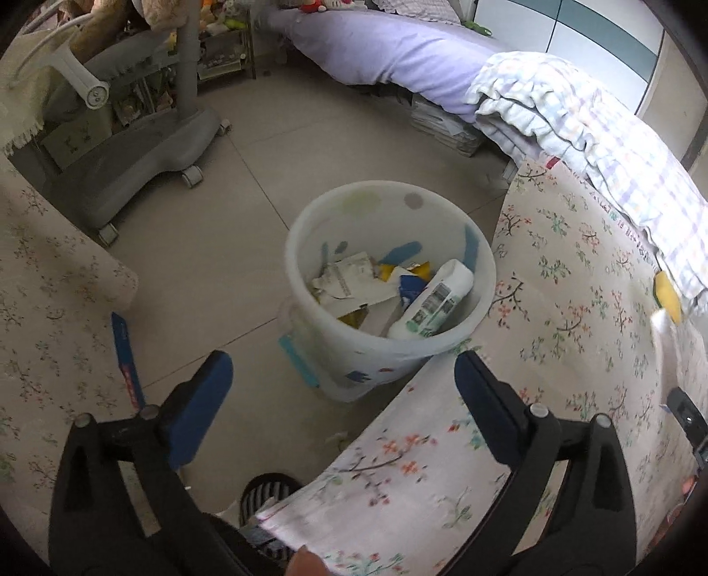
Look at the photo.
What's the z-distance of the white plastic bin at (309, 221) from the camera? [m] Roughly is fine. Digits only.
0.25

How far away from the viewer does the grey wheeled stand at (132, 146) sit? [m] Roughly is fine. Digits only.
0.63

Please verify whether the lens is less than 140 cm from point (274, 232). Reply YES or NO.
YES

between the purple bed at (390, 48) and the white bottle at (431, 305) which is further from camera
purple bed

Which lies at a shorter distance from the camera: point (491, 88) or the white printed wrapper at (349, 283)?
white printed wrapper at (349, 283)

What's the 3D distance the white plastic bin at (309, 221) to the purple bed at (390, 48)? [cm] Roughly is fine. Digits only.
73

